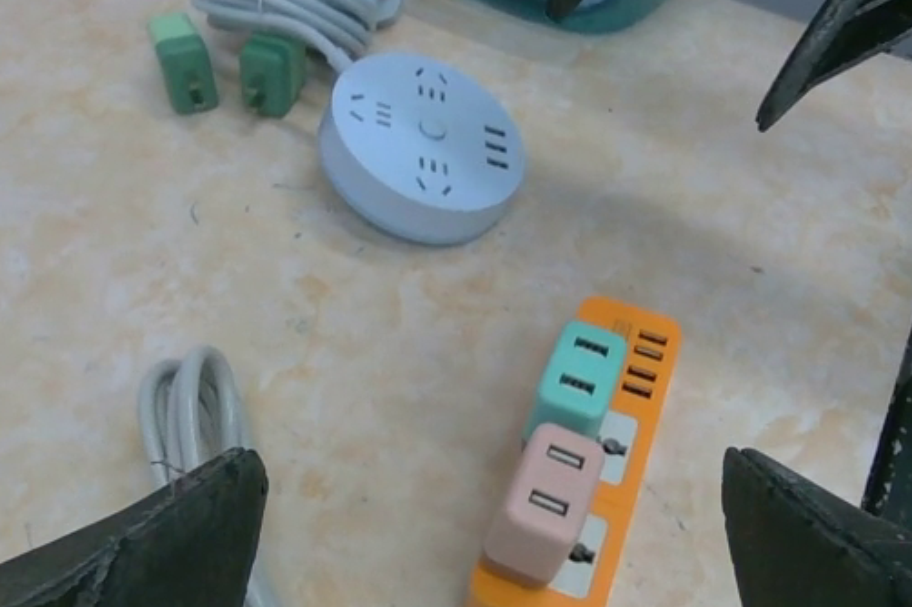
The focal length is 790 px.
Relative to the round white socket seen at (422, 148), does the pink USB plug seen at (538, 520) belong to the foreground or the background of the shot?
Answer:
the foreground
After a quarter turn clockwise of the image, which of the round white socket or the green plug seen at (175, 39) lies closer to the left edge?
Answer:
the round white socket
If this photo were cut into a left photo and a right photo, which one, left or right, would the green plug seen at (175, 39) mostly fit into?
Answer:
left
If the green plug seen at (175, 39) were pushed a little toward the right edge of the frame, would it get farther from the centre?
Answer:
no
Approaching the teal USB plug seen at (582, 373) to sweep it apart from the round white socket: come at it from the right or left, in camera terms?
Answer:
left
For a viewer looking at a mirror reflection of this photo, which item sits on the right-hand side, the teal USB plug seen at (582, 373) or the round white socket?
Answer:
the round white socket
